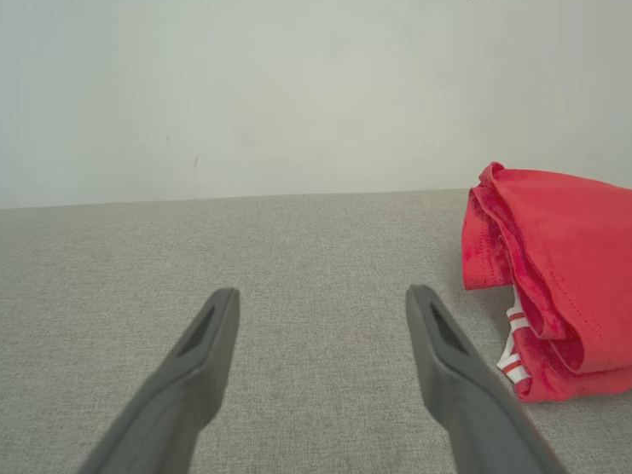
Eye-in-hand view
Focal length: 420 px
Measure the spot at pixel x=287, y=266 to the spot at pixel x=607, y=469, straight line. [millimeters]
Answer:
I get 235 millimeters.
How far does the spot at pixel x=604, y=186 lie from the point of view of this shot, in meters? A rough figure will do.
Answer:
The spot at pixel x=604, y=186 sits about 0.29 meters away.
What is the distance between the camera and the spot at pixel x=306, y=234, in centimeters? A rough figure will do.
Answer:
Depth: 38 centimeters.
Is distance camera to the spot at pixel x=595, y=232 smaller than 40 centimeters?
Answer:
Yep
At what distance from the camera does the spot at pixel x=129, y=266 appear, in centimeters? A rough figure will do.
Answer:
I'd estimate 33 centimeters.
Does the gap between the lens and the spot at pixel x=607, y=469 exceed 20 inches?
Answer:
Nope
